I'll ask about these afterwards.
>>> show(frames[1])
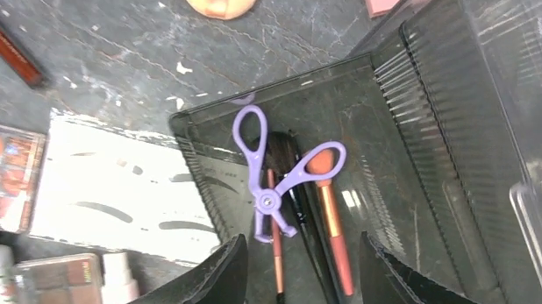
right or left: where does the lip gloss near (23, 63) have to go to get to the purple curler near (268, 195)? Right
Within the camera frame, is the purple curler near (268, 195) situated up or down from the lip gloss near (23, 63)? Down
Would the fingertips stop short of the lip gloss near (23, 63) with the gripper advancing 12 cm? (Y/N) Y
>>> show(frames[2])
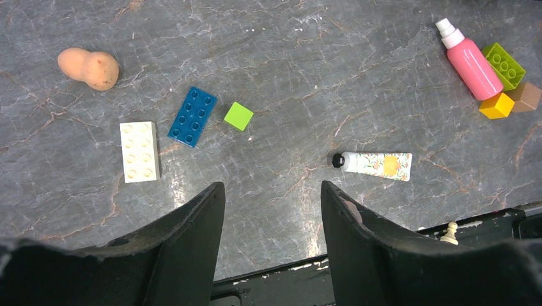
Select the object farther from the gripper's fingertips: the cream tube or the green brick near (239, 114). The cream tube
